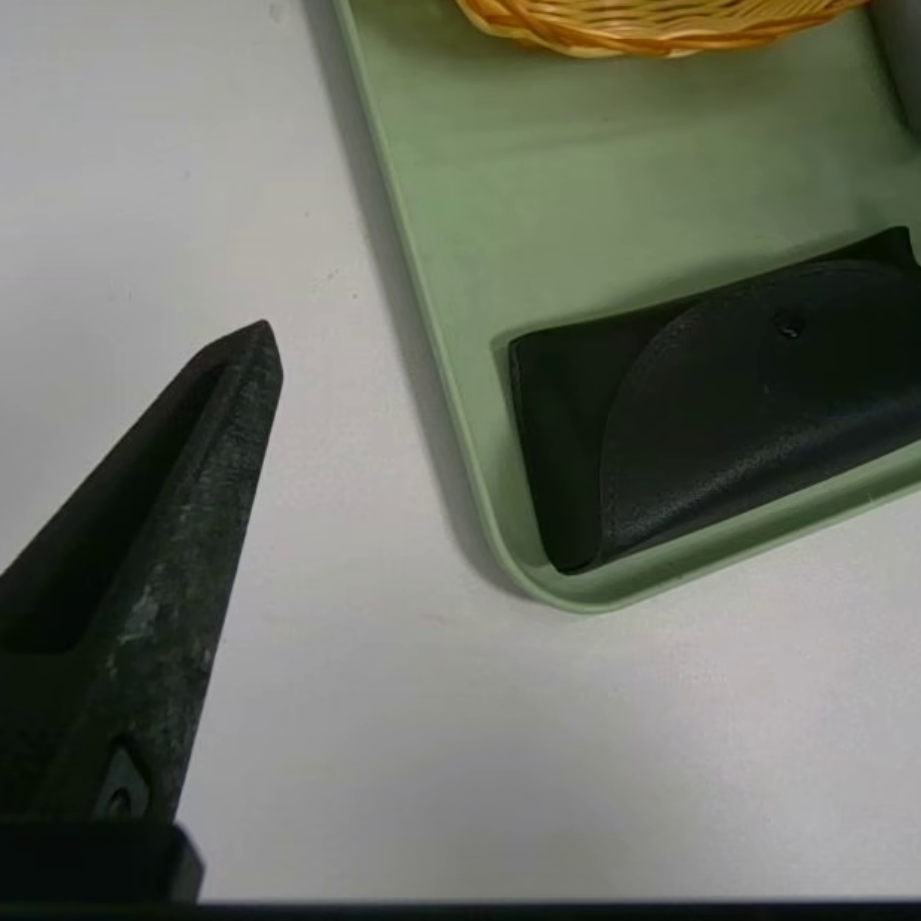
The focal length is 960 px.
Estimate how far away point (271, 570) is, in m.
0.268
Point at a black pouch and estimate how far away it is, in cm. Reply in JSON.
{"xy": [702, 401], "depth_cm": 27.9}
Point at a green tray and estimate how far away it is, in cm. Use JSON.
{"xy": [602, 181], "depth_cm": 31.7}
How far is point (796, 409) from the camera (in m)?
0.287
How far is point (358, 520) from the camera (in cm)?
27.8
